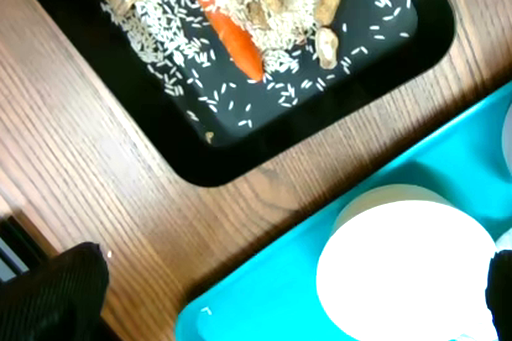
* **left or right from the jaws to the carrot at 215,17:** Left.
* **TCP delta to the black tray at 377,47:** Right 51 mm / up 3 mm / forward 182 mm.
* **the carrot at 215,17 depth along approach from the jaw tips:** 165 mm.
